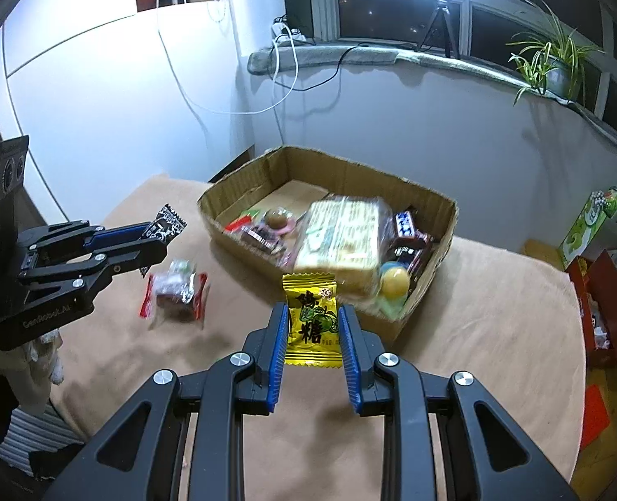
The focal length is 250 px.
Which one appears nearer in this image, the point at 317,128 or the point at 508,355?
the point at 508,355

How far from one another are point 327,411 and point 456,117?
649 mm

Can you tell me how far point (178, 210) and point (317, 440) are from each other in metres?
0.378

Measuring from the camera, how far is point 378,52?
44.9 cm

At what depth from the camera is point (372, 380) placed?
0.069m

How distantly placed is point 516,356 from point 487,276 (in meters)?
0.104

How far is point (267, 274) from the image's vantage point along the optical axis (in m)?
0.252

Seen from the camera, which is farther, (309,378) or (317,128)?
(317,128)

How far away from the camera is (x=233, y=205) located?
329 mm

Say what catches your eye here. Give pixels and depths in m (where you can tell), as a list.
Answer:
- green carton (594, 217)
- yellow candy packet (310, 318): 0.116 m
- red-ended wrapped snack (174, 290): 0.235 m
- wrapped bread slice (342, 238): 0.250 m

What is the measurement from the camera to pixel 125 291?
27.3 centimetres

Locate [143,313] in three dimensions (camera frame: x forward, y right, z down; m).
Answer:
(0.227, -0.178, 0.069)

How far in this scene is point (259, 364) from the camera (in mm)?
75

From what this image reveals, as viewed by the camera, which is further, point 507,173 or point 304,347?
point 507,173

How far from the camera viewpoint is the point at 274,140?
772 mm

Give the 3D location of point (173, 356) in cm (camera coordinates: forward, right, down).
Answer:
(21.6, -13.7, 10.8)

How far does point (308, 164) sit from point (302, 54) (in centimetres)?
42.6

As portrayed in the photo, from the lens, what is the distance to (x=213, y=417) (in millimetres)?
51
